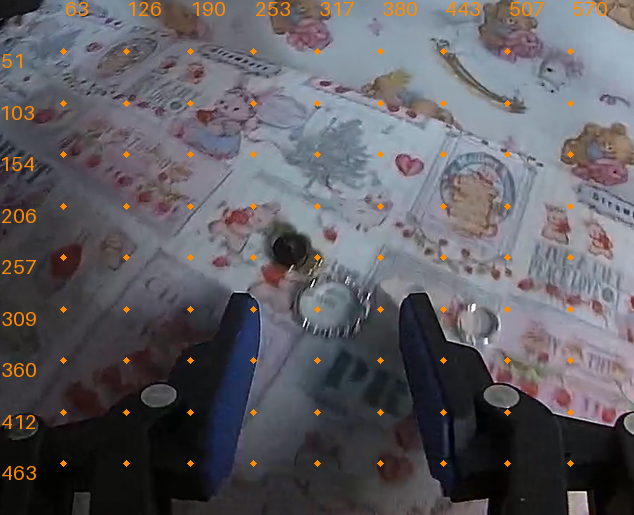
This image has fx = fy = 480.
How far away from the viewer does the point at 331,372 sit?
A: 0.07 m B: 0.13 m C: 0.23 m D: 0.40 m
B
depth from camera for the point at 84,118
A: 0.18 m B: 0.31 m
A
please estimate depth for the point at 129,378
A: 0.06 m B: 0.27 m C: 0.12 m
C
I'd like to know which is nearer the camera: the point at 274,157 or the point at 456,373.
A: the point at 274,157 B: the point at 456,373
B
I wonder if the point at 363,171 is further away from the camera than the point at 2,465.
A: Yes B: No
A
